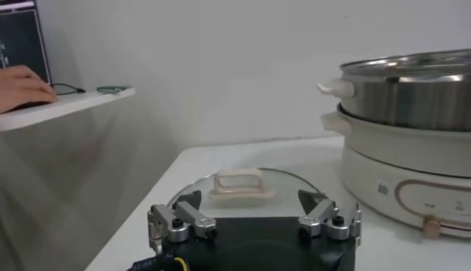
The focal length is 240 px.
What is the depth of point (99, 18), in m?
0.68
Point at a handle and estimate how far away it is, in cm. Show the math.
Pixel: (337, 88)
Opposite edges: (317, 88), (353, 88)
Size in the image = 353 − 317 = 36 px
Actual size ≈ 5.3 cm
Distance = focal length × actual size ÷ size in the image = 240 × 5.3 ÷ 36 = 35.3 cm
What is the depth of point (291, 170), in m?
0.55
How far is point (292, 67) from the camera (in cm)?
67.5
